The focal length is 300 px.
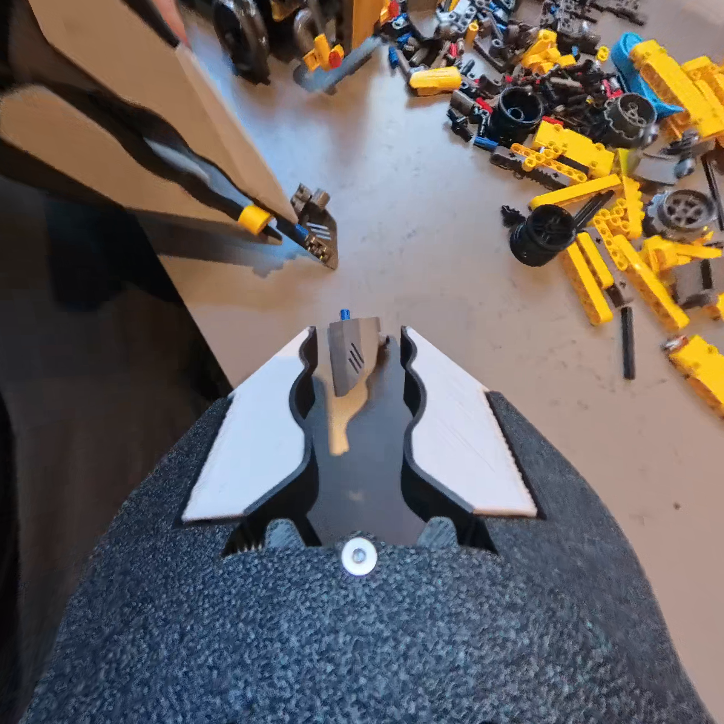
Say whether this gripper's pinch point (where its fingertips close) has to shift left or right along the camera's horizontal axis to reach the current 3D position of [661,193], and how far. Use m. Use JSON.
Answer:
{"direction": "right", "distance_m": 0.205}

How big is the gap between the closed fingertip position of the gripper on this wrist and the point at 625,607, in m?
0.12

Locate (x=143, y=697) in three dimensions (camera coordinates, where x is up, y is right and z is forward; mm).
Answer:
(-42, -27, 38)

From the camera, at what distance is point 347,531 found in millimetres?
149

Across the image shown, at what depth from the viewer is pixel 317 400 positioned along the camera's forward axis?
6.35 inches

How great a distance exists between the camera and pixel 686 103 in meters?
0.22

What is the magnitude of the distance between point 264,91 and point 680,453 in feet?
1.13

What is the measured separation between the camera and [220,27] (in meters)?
0.18

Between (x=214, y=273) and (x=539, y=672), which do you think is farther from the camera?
(x=214, y=273)

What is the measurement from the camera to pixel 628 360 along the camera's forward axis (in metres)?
0.18

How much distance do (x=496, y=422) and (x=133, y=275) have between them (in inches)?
11.86

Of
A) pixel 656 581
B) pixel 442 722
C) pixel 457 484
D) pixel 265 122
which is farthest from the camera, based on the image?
pixel 265 122

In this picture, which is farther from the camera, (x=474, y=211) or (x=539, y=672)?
(x=474, y=211)

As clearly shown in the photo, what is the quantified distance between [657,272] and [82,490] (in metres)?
0.41

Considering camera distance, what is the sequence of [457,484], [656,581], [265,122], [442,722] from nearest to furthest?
[442,722] < [457,484] < [656,581] < [265,122]

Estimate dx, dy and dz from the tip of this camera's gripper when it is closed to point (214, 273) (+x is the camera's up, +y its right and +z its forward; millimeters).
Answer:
(35, -82, 17)

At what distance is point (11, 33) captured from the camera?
102 mm

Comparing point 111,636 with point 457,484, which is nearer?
point 111,636

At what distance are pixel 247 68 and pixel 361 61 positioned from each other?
0.08m

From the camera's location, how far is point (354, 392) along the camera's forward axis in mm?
164

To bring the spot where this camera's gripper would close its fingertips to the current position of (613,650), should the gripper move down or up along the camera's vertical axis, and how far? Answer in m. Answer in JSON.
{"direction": "down", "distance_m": 0.054}

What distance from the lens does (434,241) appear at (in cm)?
19.1

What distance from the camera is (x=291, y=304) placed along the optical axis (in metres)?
0.17

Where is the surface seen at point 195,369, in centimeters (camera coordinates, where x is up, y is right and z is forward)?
(-0.7, -15.2, 27.8)

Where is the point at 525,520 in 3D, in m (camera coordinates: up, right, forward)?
(-0.032, 0.033, 0.062)

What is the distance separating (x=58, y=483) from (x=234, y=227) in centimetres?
21.2

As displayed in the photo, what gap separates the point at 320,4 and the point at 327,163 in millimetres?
93
